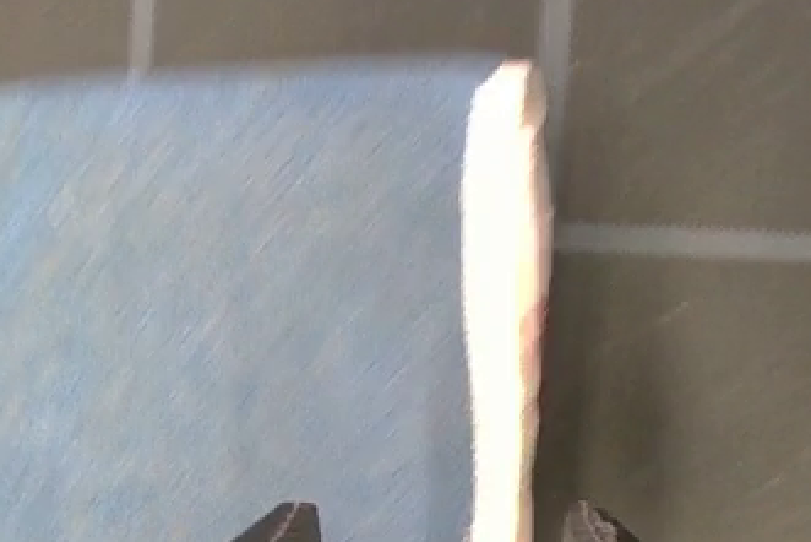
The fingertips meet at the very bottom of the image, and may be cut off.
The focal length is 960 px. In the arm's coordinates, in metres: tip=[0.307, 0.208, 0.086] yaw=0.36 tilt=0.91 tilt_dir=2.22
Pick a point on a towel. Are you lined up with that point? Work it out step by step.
Towel: at (13, 344)
Spot straight below the gripper: (537, 499)
Offset right in the image ≈ -0.148 m
Offset up in the image ≈ 0.034 m
Image right, in the arm's axes = (cos(yaw), sin(yaw)) = (cos(0.36), sin(0.36)) = (0.936, 0.352)
Image up, in the arm's axes = (-sin(yaw), cos(yaw)) = (-0.352, 0.936)
Move = offset right × image right + offset up × image up = -0.148 × (0.936, 0.352) + 0.034 × (-0.352, 0.936) = (-0.150, -0.020) m
Target = tip + move = (0.307, 0.208) + (-0.150, -0.020) = (0.157, 0.188) m
Distance to move = √((-0.150)² + (-0.020)²) = 0.151 m
Lined up (within 0.02 m)? 0.151 ≥ 0.02, so no
